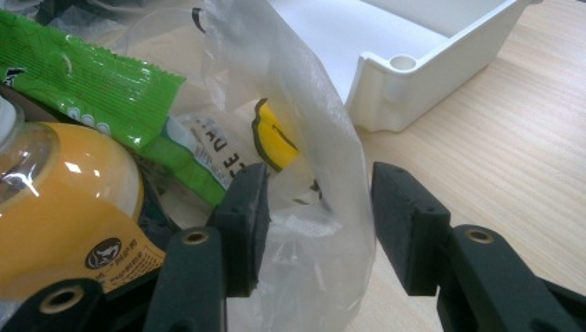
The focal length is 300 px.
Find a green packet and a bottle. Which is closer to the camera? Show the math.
Green packet: pixel (89, 83), depth ≈ 11.5 cm
Bottle: pixel (62, 201), depth ≈ 8.6 cm
Depths: 8.6 < 11.5
Closer to the camera: bottle
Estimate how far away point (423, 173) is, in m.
0.231
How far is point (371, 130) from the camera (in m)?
0.256
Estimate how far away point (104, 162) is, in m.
0.098
